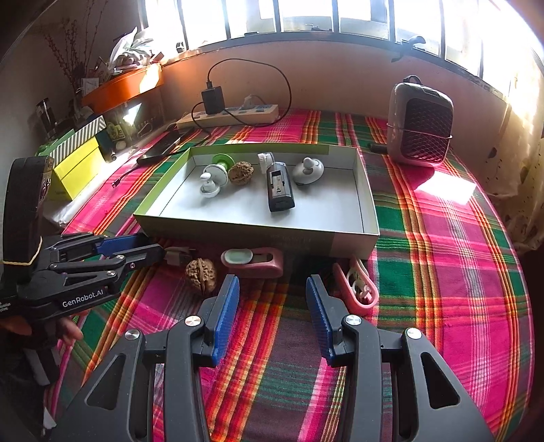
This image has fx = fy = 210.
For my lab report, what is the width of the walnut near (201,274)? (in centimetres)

Something like 2.9 centimetres.

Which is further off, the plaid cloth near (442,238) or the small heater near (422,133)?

Looks like the small heater.

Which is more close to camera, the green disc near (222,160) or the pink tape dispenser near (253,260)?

Closer: the pink tape dispenser

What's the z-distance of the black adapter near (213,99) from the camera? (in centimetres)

Its depth is about 41.6 centimetres.

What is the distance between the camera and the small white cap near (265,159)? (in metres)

0.252 metres.

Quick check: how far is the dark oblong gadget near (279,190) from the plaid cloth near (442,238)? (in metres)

Approximately 0.195 metres.

